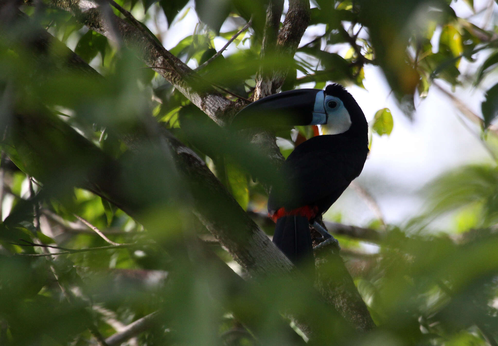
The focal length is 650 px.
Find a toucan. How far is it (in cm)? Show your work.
Pixel: (310, 160)
Edge pixels: (297, 263), (320, 89)
Size in the image = √((320 − 297)² + (263 − 89)²) = 176 px
Real size ≈ 23.5 cm
Depth = focal length × real size ÷ size in the image = 650 × 23.5 ÷ 176 = 86.8 cm
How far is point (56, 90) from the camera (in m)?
0.388
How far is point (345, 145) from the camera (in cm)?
93.3
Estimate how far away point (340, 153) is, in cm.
90.6
